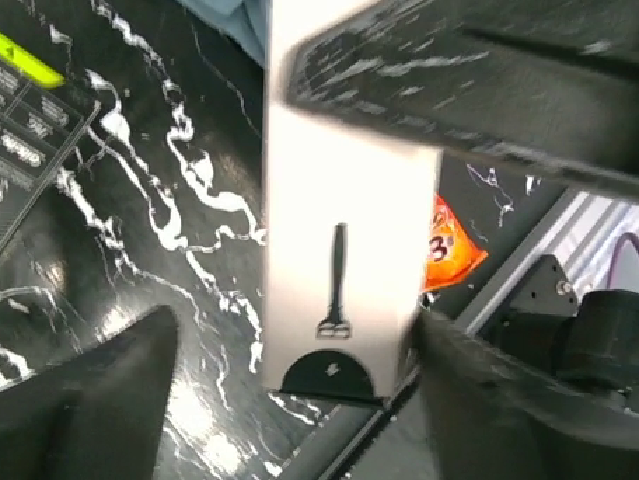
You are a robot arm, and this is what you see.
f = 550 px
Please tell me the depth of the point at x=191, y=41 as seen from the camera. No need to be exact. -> Around 37 centimetres.
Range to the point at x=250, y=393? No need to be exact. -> 38 centimetres or so.
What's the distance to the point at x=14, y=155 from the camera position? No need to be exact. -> Somewhere near 26 centimetres.
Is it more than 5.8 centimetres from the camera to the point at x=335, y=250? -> Yes
